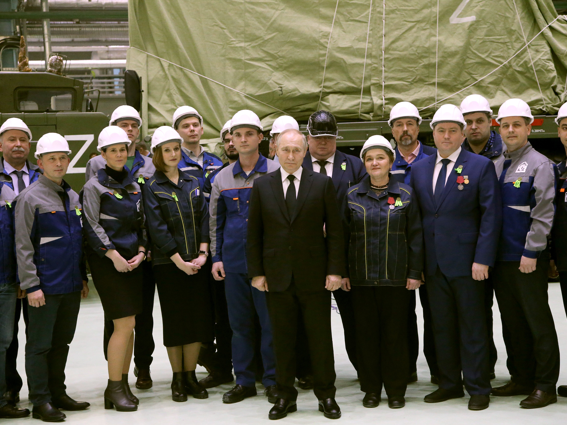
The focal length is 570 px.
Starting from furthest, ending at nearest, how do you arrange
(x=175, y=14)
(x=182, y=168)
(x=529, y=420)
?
(x=175, y=14), (x=182, y=168), (x=529, y=420)

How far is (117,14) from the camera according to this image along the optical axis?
12300 mm

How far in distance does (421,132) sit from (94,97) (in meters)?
10.6

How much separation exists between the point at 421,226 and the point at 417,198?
21cm

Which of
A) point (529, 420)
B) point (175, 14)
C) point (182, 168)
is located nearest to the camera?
point (529, 420)

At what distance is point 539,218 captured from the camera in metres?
3.46

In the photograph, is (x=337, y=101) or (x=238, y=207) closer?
(x=238, y=207)

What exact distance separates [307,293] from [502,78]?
4348 millimetres

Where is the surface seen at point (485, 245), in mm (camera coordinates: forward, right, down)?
(3463, 1228, 198)

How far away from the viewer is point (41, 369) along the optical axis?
3.51 m

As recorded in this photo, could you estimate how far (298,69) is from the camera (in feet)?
21.4

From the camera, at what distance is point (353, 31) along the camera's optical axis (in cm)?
648

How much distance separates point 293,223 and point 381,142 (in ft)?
2.54

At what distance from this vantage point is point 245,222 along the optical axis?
382 centimetres

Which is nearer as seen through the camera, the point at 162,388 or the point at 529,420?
the point at 529,420

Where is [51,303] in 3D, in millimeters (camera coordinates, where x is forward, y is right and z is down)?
(3500, -1410, 553)

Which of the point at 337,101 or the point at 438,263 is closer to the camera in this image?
the point at 438,263

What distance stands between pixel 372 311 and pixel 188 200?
1.42m

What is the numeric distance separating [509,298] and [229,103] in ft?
13.1

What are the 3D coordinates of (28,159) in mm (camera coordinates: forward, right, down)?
(4441, -1971, -406)

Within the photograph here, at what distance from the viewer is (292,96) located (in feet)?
21.4

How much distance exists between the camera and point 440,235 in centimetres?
358

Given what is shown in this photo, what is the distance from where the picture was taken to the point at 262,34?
21.3ft
